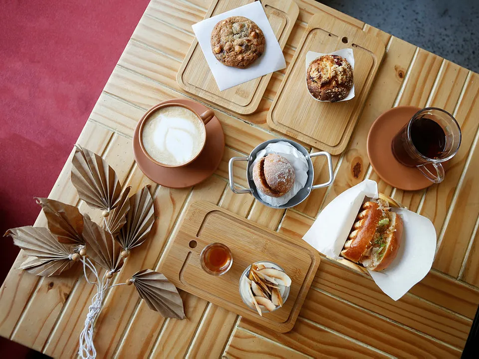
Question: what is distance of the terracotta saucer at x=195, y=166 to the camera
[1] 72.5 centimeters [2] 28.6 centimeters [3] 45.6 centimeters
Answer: [1]

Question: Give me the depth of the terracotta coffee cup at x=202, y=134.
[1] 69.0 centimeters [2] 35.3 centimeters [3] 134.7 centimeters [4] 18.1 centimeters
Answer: [1]

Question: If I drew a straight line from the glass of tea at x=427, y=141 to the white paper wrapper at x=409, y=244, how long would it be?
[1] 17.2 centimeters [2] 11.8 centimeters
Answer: [1]

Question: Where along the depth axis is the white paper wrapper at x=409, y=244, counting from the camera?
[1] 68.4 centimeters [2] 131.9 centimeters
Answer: [1]

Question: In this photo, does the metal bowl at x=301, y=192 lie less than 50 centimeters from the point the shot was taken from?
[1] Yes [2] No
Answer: [2]

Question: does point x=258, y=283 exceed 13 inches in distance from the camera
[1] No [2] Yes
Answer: [2]

